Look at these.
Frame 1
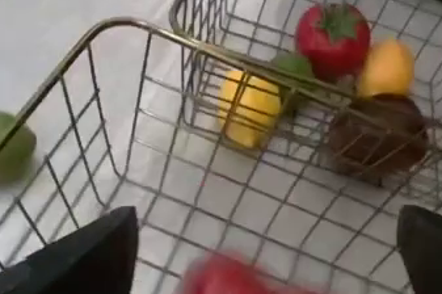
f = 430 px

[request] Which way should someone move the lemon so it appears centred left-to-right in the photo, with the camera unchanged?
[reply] Left.
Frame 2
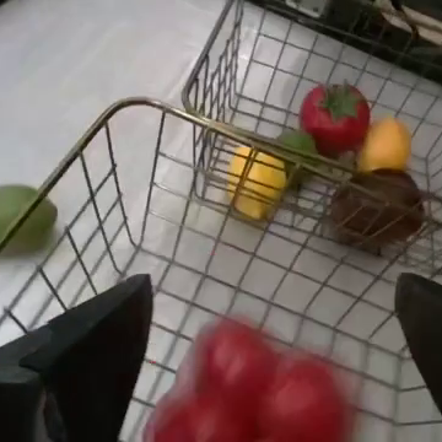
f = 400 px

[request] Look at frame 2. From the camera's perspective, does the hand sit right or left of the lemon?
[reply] Left.
